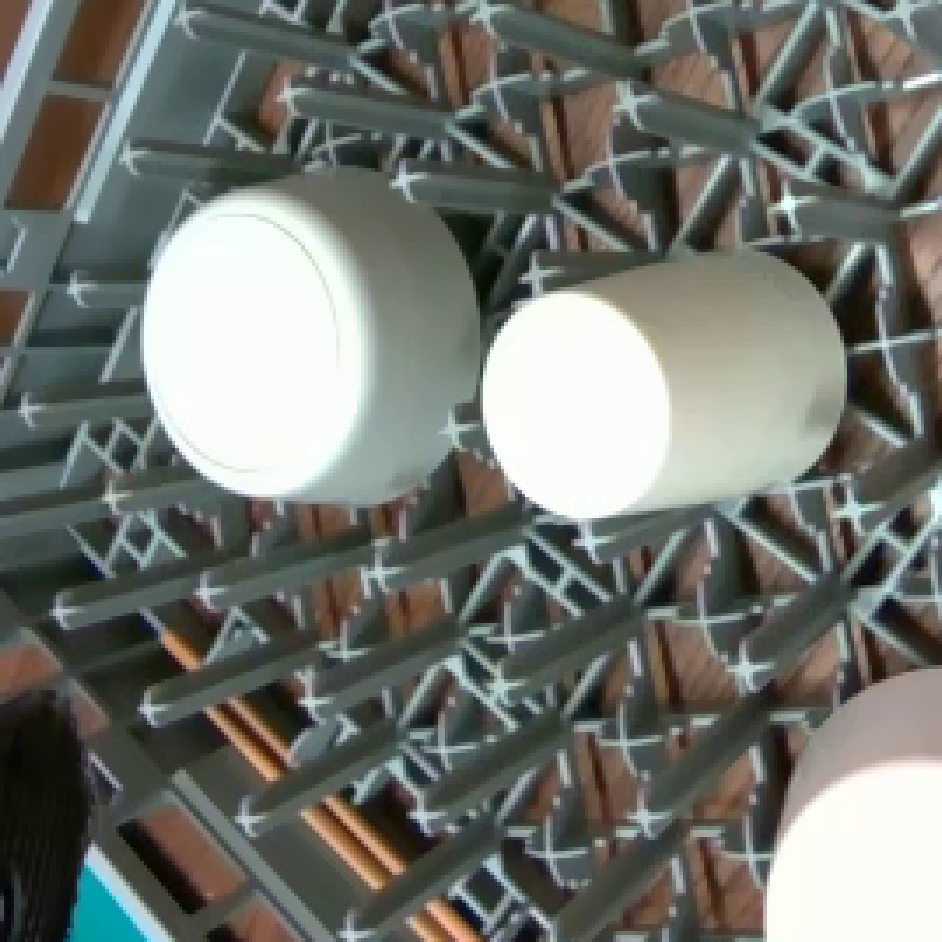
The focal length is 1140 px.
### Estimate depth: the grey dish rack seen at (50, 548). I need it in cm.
50

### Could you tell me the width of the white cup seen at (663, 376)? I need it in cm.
6

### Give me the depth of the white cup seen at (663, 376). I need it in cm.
27

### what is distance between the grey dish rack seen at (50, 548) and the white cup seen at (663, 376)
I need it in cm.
36

